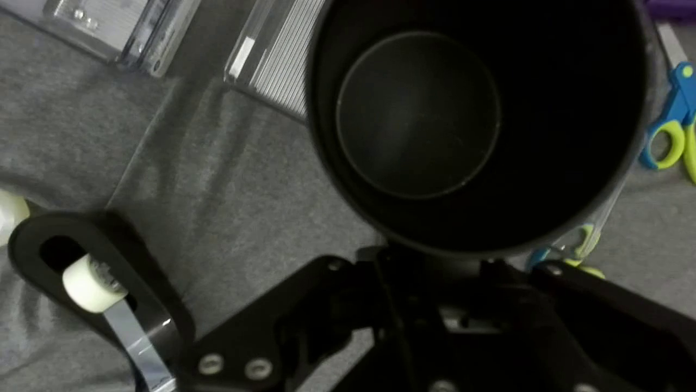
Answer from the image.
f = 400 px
the spot at (302,124) depth value (inches) = 14
the spot at (316,264) depth estimate (inches) = 5
camera-nearest of the spot at (171,238) and the spot at (126,273) = spot at (126,273)
the spot at (201,38) depth value (inches) = 13
camera-to-spot at (155,361) distance (inches) = 12
the spot at (139,78) distance to camera (inches) = 13
straight-line distance the spot at (139,78) to the spot at (171,238) (inches) = 5
